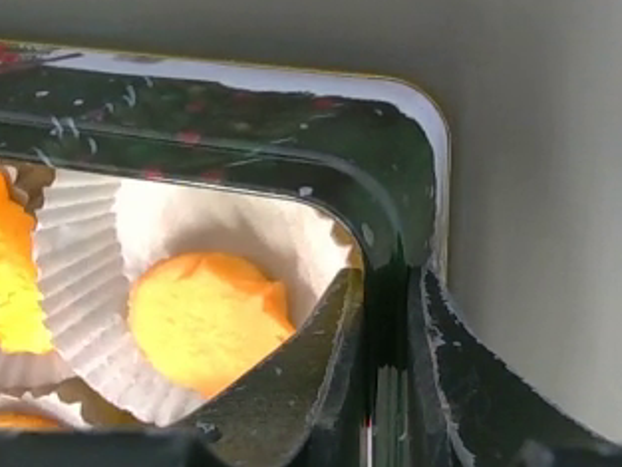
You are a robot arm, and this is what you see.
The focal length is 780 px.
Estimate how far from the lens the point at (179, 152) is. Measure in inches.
5.9 in
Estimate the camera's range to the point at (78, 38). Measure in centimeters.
19.8 cm
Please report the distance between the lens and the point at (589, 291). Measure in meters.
0.176 m
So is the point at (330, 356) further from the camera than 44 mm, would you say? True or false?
true
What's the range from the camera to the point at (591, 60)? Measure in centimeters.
15.3 cm
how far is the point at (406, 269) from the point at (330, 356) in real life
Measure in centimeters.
4.3 cm
